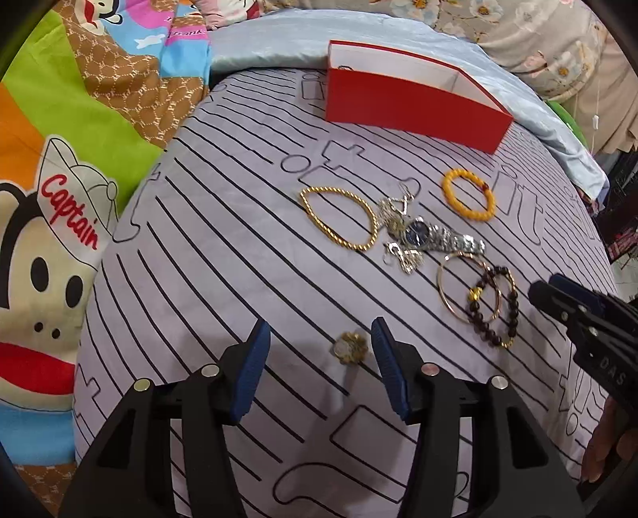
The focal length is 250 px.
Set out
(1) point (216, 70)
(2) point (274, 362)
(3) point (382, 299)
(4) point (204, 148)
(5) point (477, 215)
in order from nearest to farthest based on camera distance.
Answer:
(2) point (274, 362) < (3) point (382, 299) < (5) point (477, 215) < (4) point (204, 148) < (1) point (216, 70)

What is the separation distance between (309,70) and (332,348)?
1.359ft

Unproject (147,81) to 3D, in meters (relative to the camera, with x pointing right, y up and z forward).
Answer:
(-0.266, 0.275, 0.234)

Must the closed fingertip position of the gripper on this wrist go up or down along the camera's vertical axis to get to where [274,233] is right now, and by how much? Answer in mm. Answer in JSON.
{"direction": "up", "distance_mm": 52}

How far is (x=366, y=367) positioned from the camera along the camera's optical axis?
5.10 inches

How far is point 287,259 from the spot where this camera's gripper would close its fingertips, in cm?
4.8

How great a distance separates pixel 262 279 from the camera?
0.151m

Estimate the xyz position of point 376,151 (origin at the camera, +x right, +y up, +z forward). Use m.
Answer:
(0.055, 0.104, 0.217)

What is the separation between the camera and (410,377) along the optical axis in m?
0.073

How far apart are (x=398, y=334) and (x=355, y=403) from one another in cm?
5.0

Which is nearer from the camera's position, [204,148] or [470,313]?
[470,313]

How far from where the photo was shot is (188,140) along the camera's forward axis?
21.4cm

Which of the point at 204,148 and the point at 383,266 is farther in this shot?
the point at 204,148

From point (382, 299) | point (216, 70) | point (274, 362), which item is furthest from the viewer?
point (216, 70)

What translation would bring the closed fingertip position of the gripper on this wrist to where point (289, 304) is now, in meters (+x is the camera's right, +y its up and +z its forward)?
(-0.017, 0.007, 0.015)

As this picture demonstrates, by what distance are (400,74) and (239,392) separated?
0.459 metres

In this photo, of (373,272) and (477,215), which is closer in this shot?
(373,272)

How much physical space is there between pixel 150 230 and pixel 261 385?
5.65 inches

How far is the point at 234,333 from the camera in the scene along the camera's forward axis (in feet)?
0.441

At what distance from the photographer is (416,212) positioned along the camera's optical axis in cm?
18.5

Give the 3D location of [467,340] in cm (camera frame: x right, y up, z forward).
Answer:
(10.1, -5.6, 13.8)

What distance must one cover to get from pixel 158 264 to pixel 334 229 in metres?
0.131

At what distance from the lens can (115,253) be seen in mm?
150

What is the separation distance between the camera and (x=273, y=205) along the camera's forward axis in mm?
177

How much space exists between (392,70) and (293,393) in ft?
1.478

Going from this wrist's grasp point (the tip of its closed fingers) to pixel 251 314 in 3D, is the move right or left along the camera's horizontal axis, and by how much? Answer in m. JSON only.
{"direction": "left", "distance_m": 0.040}

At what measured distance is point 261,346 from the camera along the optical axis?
0.101 metres
